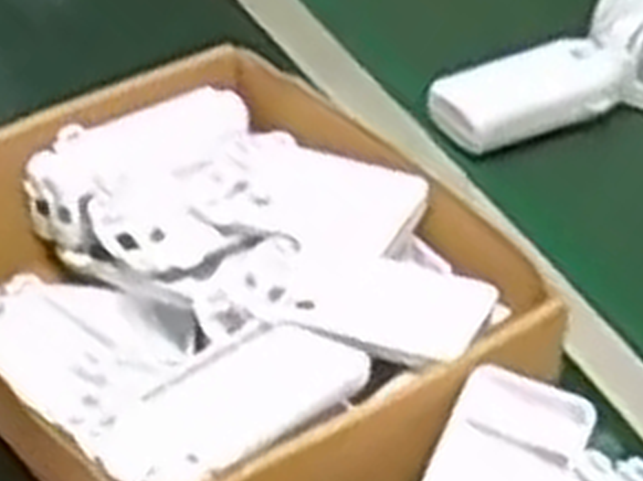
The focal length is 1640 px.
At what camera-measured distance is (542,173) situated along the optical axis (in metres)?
0.814

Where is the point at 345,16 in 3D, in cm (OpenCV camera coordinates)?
(1.3, -12.6, 93.9)

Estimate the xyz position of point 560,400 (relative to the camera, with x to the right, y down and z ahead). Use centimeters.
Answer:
(7.9, 5.4, 55.2)

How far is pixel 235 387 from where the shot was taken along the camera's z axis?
0.562 m

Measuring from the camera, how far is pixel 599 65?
32.61 inches

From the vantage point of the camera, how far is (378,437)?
550 millimetres

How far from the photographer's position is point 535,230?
0.797m

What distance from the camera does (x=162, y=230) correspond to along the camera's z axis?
0.664 m

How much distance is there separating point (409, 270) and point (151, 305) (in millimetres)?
113

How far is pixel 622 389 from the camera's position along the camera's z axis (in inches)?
24.76

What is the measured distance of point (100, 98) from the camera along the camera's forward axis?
0.686 metres

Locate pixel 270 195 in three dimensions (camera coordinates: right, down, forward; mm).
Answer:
(-21, -18, 672)

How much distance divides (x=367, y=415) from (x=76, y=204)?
18.5cm

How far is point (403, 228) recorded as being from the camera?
635 millimetres
